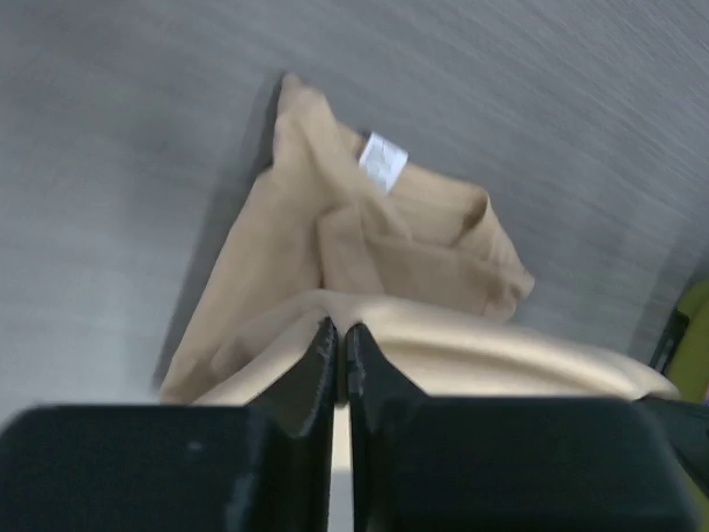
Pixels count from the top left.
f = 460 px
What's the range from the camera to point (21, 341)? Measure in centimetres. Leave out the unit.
23.8

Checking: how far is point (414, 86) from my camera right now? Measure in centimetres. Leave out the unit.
29.9

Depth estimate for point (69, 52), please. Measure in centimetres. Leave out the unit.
21.5

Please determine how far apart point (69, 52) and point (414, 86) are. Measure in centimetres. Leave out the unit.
19.5

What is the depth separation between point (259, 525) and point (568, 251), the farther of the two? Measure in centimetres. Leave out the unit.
37.8

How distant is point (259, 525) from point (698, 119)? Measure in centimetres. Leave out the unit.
56.1

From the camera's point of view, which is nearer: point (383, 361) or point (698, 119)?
point (383, 361)

